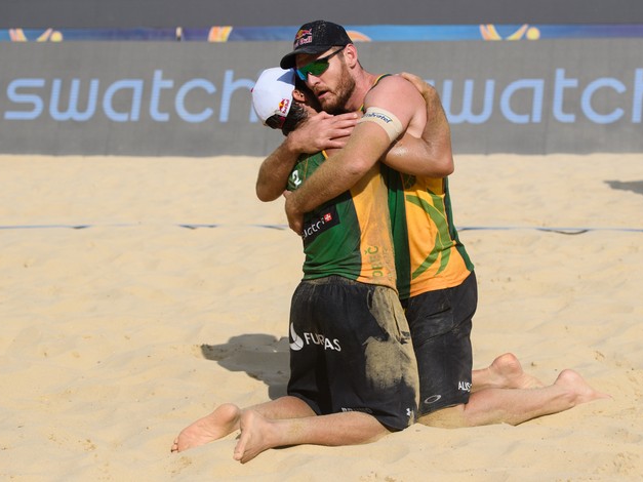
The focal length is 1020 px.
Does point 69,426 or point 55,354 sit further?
point 55,354

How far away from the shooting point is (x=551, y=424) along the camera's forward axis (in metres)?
3.82

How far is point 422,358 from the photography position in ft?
12.5

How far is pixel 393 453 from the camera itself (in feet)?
11.0

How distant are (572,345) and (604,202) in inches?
181

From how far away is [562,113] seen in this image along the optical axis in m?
12.3

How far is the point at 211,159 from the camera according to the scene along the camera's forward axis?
1287cm

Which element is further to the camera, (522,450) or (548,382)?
(548,382)

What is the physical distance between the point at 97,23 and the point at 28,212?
5491mm

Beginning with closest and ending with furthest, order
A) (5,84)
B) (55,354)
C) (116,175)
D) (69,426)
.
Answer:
(69,426), (55,354), (116,175), (5,84)

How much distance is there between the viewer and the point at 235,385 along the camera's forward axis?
4.55 m

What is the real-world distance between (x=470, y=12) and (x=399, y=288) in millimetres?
10200

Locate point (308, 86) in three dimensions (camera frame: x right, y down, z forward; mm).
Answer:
(-49, -564, 3734)

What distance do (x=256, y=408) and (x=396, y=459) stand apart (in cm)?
61

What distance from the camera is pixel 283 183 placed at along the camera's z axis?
383 cm

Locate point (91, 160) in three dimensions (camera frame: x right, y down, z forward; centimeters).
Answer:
(-291, -102, 1295)

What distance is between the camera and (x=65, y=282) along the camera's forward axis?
645 centimetres

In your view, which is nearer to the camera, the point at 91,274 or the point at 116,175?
the point at 91,274

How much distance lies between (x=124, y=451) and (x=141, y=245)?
12.7 ft

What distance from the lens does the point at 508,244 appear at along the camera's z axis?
7.07m

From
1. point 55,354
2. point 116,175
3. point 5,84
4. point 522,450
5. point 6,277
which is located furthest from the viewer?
point 5,84

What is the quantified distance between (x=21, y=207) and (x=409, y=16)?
6062 mm

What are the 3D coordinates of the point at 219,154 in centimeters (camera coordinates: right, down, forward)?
(-130, -111, 1312)
